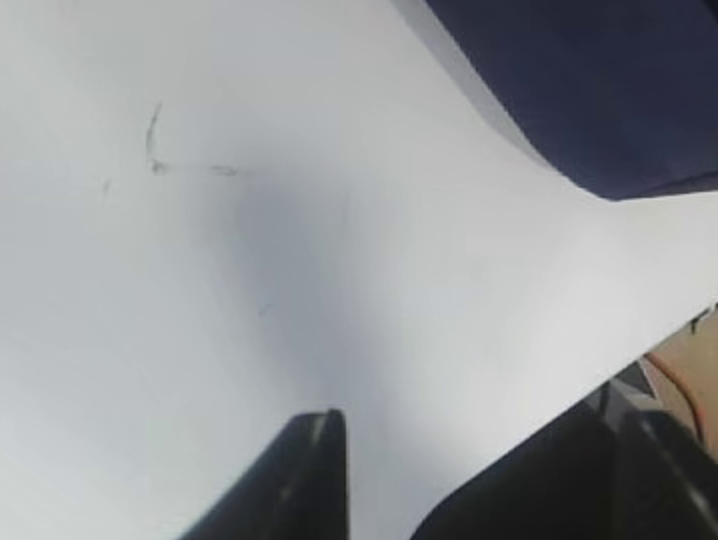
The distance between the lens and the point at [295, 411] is 34.0 cm.
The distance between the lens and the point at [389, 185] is 34.1 cm.
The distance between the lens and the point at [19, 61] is 30.6 cm.
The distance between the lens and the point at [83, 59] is 31.1 cm.
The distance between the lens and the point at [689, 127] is 24.4 cm.
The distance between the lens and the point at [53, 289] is 31.6 cm.
